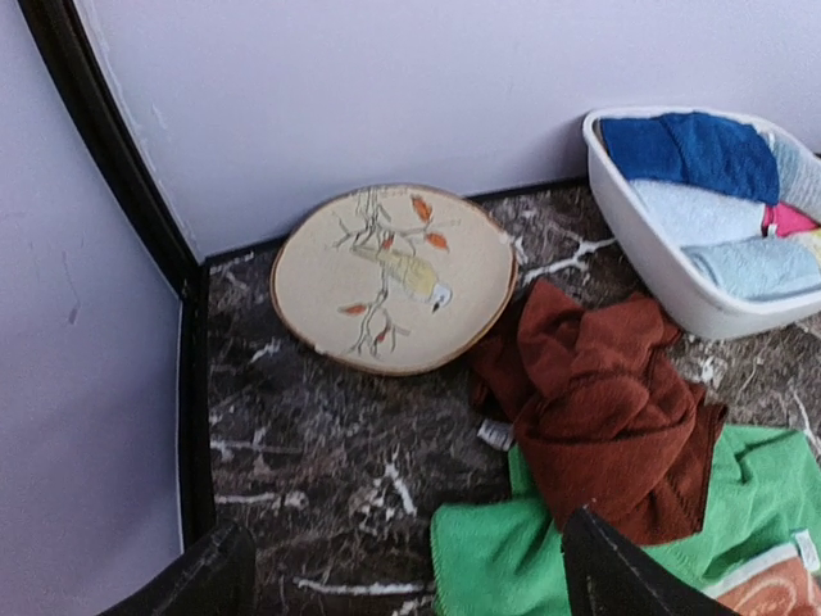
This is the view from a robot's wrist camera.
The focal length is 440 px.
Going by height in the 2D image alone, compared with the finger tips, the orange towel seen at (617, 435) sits higher.
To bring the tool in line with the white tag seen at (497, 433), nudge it right.
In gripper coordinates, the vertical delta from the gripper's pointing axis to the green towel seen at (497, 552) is 13 centimeters down.
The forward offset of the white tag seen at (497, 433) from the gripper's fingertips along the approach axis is 16 centimeters.
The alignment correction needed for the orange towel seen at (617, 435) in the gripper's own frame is 11 centimeters to the right and 5 centimeters down.
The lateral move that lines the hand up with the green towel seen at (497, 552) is 5 centimeters to the right.
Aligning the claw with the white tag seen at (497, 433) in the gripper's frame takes 6 centimeters to the right and 10 centimeters down.
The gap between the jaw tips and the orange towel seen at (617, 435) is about 16 centimeters.
